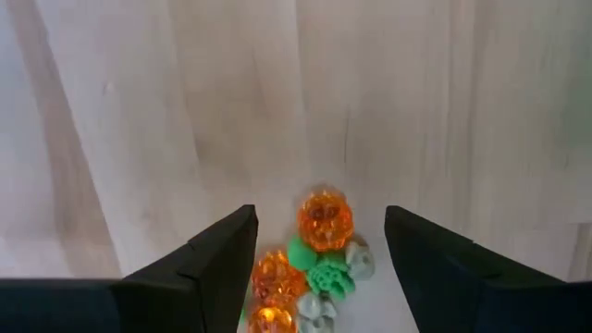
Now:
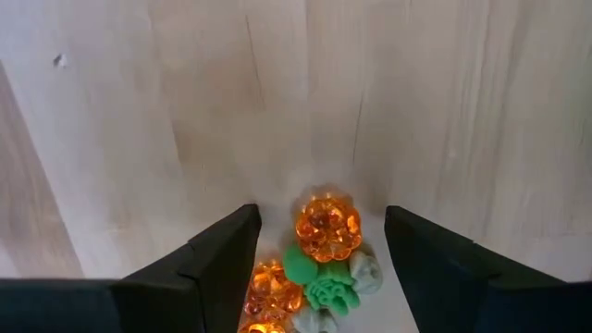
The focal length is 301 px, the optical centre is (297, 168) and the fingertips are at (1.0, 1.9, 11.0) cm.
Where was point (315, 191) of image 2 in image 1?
[313, 188]
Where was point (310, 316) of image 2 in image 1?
[312, 301]
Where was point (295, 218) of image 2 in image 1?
[296, 213]
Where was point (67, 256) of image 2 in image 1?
[107, 248]
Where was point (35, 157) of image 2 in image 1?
[86, 167]
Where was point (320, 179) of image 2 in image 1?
[316, 179]
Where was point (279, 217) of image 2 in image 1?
[283, 212]
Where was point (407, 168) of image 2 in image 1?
[392, 169]
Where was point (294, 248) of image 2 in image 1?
[296, 239]
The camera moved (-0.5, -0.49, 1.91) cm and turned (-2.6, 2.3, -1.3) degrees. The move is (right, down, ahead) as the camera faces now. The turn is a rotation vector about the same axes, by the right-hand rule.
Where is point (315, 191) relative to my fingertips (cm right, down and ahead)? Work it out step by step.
Match in image 1: (313, 188)
Lens distortion: small
With the camera's turn undone = (313, 188) rotated by (2.6, -2.3, 1.3) degrees = (301, 175)
Disparity in y = 175 - 191 = -16 px
Pixels from centre = 175 - 168 = 7 px
Depth = (focal length × move down - pixels from centre × move ahead) / disparity = (301 × (-0.49) - 7 × 1.91) / (-16) = (-147.49 - 13.37) / (-16) = -160.86 / (-16) = 10.1 cm
Right of the camera = (x - centre x) × depth / focal length = (315 - 297) × 10.1 / 301 = 0.6 cm
Down from the camera = (y - centre y) × depth / focal length = (191 - 168) × 10.1 / 301 = 0.8 cm
From the fingertips = (right, down, depth) - fingertips = (0.6, 0.8, 10.1) - (1.0, 1.9, 11.0) = (-0.4, -1.1, -0.9) cm
Between the fingers? maybe
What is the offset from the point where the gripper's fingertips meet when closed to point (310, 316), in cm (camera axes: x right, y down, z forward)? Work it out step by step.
Match in image 1: (312, 301)
Lens distortion: small
With the camera's turn undone = (312, 301) rotated by (2.6, -2.3, 1.3) degrees = (297, 285)
Disparity in y = 285 - 316 = -31 px
Pixels from centre = 285 - 168 = 117 px
Depth = (focal length × move down - pixels from centre × move ahead) / disparity = (301 × (-0.49) - 117 × 1.91) / (-31) = (-147.49 - 223.47) / (-31) = -370.96 / (-31) = 12.0 cm
Right of the camera = (x - centre x) × depth / focal length = (310 - 297) × 12.0 / 301 = 0.5 cm
Down from the camera = (y - centre y) × depth / focal length = (316 - 168) × 12.0 / 301 = 5.9 cm
From the fingertips = (right, down, depth) - fingertips = (0.5, 5.9, 12.0) - (1.0, 1.9, 11.0) = (-0.5, 4.0, 1.0) cm
Between the fingers? no
